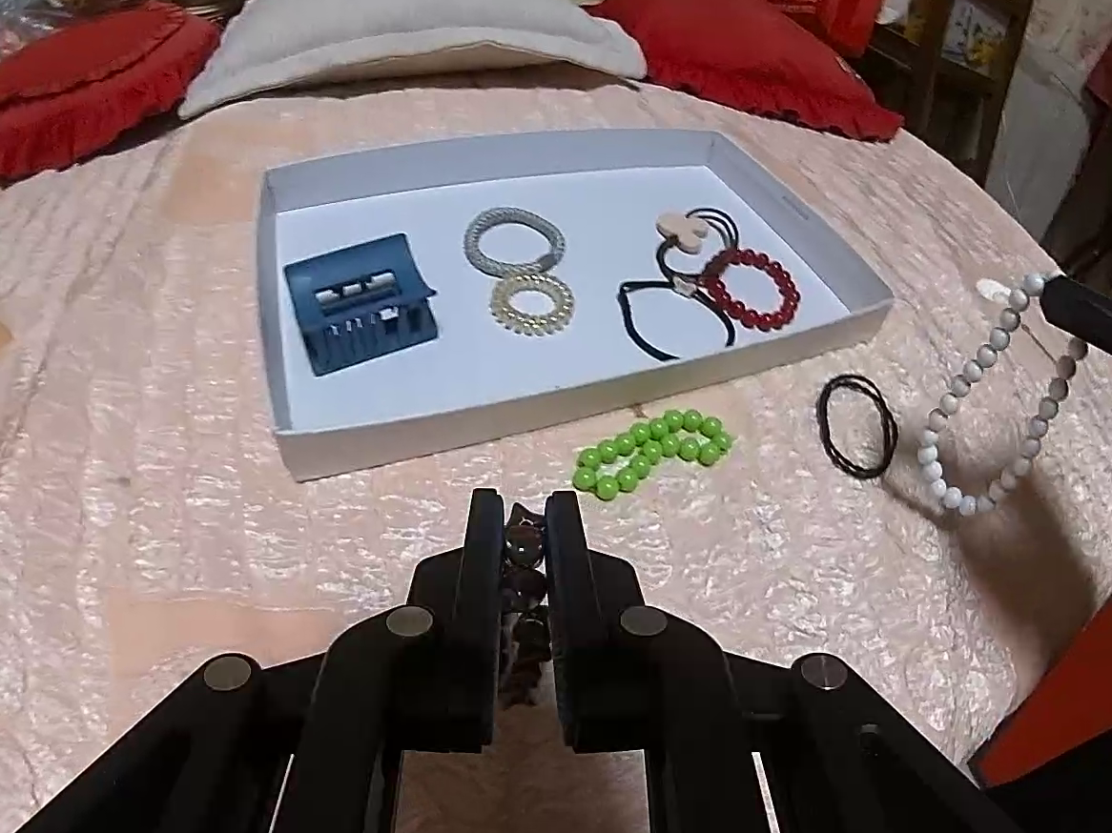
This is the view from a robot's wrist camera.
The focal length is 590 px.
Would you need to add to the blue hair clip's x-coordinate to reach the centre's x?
Yes.
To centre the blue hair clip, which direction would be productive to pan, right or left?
Left.
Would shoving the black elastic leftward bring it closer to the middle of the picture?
Yes.
